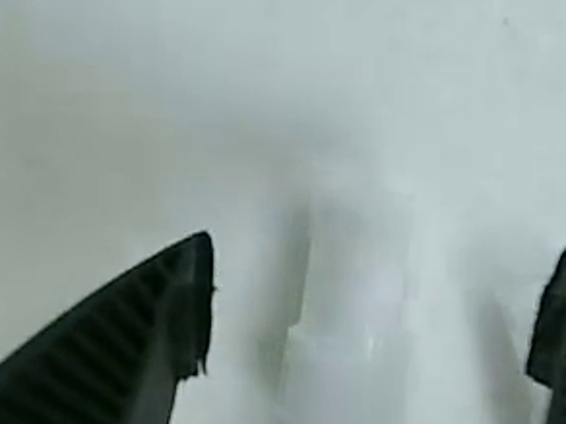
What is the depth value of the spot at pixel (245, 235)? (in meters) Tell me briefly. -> Looking through the camera, the spot at pixel (245, 235) is about 0.164 m away.
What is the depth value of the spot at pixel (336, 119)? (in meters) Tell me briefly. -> Looking through the camera, the spot at pixel (336, 119) is about 0.163 m away.
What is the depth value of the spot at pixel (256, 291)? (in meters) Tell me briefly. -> Looking through the camera, the spot at pixel (256, 291) is about 0.166 m away.
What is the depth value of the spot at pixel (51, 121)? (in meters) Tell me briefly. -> Looking through the camera, the spot at pixel (51, 121) is about 0.157 m away.
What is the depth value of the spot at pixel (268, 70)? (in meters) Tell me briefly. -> Looking through the camera, the spot at pixel (268, 70) is about 0.160 m away.
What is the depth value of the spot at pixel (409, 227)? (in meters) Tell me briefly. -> Looking through the camera, the spot at pixel (409, 227) is about 0.167 m away.
